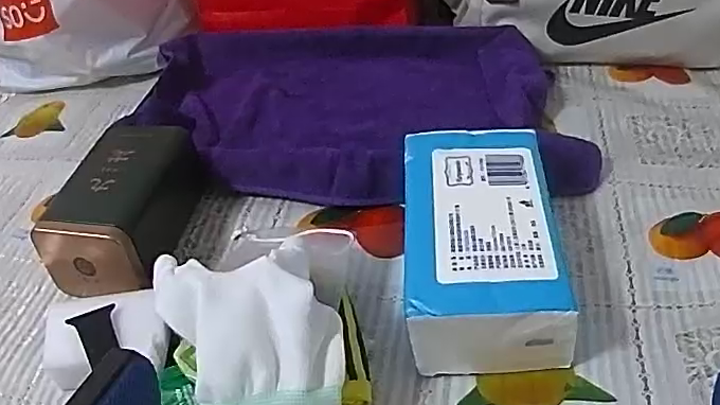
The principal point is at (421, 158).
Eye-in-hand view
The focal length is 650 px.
Prompt: Estimate the camera-relative 3D coordinates of the blue-wrapped tissue pack. Units: mm. Axes: x right, y forward, z up.
Response: (28, 350, -46)

